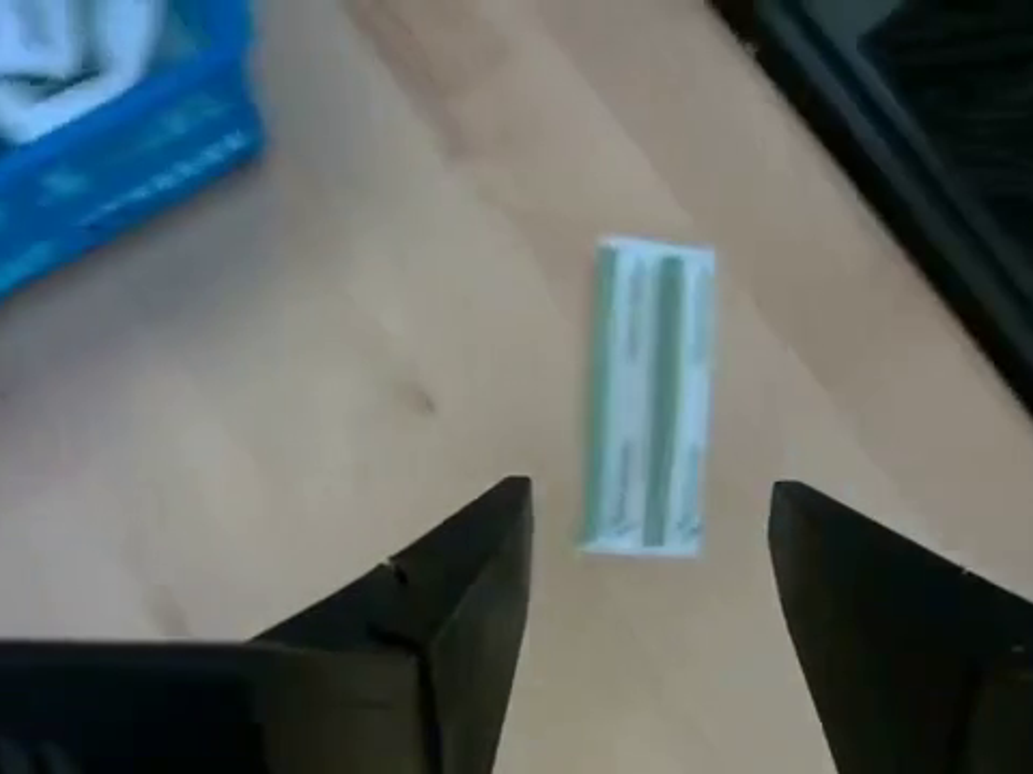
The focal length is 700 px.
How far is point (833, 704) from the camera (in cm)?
8.3
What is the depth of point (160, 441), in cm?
18.6
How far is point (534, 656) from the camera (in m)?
0.21
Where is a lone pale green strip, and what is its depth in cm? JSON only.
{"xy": [648, 398], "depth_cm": 21.9}
